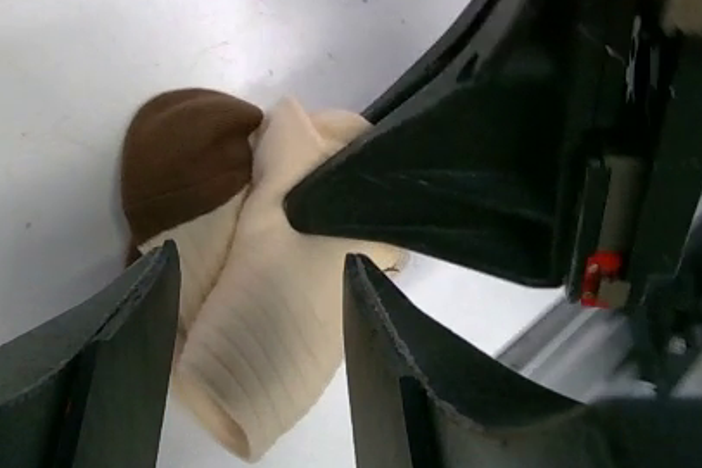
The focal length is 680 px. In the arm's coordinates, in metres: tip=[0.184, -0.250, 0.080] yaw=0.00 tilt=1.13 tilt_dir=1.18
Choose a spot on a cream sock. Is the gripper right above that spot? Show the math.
Cream sock: pixel (258, 363)
Spot straight below the gripper: (121, 261)
Error right in the image ≈ 0.027 m
Error up in the image ≈ -0.028 m
Image right, in the arm's axes = (cos(yaw), sin(yaw)) = (cos(0.00), sin(0.00)) = (1.000, 0.000)
Image up, in the arm's axes = (-sin(yaw), cos(yaw)) = (0.000, 1.000)
Move = error right × image right + error up × image up = 0.027 × (1.000, 0.000) + (-0.028) × (0.000, 1.000) = (0.027, -0.028) m
New position = tip + move = (0.184, -0.250) + (0.027, -0.028) = (0.211, -0.278) m
Length of the move = √(0.027² + (-0.028)²) = 0.039 m
Lined up (within 0.02 m)? 0.039 ≥ 0.02, so no
